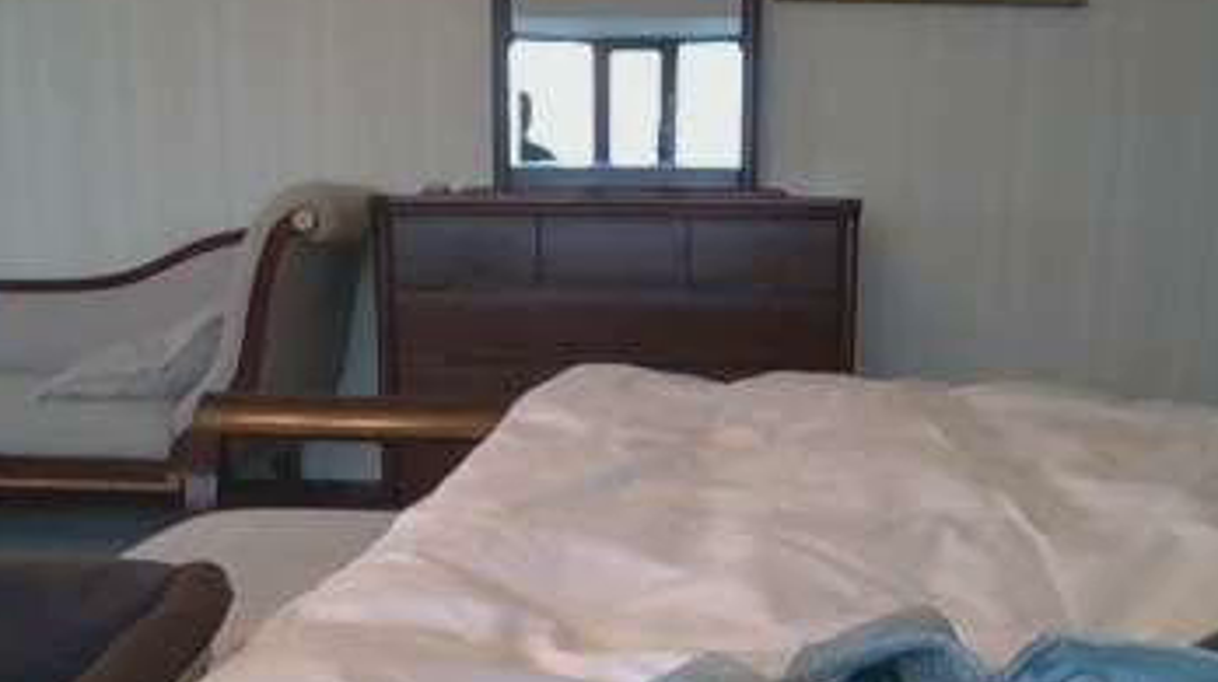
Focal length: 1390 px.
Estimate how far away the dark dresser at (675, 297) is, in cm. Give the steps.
Real size: about 112.7 cm
Edge pixels: (379, 297), (855, 297)
Apparent size = 855 - 379 = 476 px
Depth = focal length * real size / apparent size = 1390 * 112.7 / 476 = 329.1 cm
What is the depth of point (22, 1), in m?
3.609
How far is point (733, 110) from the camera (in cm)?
360.1
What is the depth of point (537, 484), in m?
1.104
